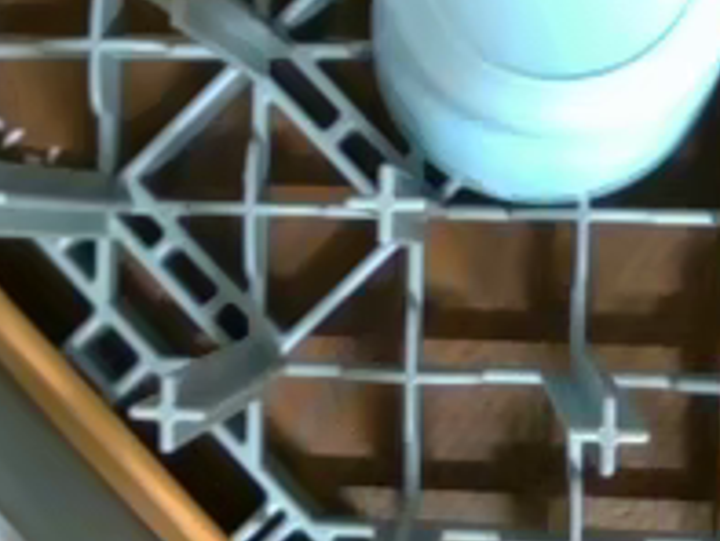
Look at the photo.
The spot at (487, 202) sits 28 cm from the camera.
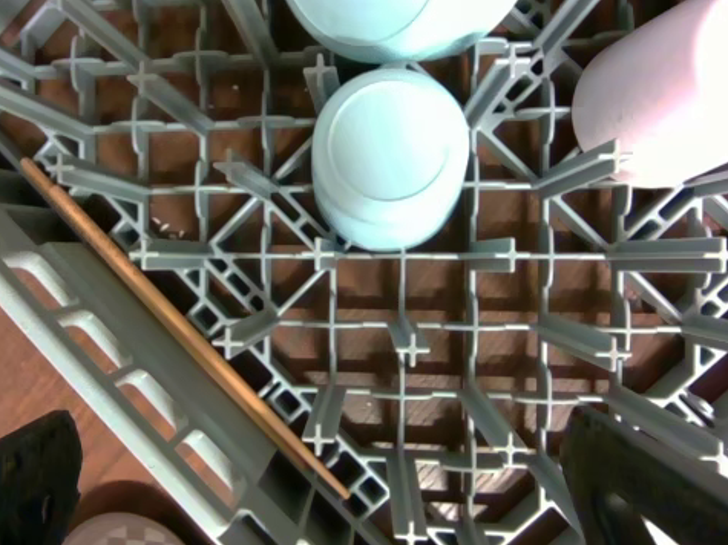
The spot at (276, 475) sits 26 cm from the camera.
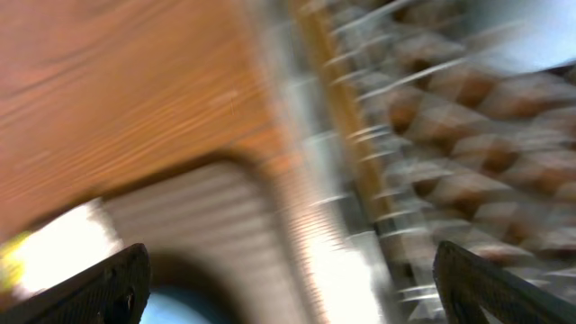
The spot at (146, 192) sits 33 cm from the camera.
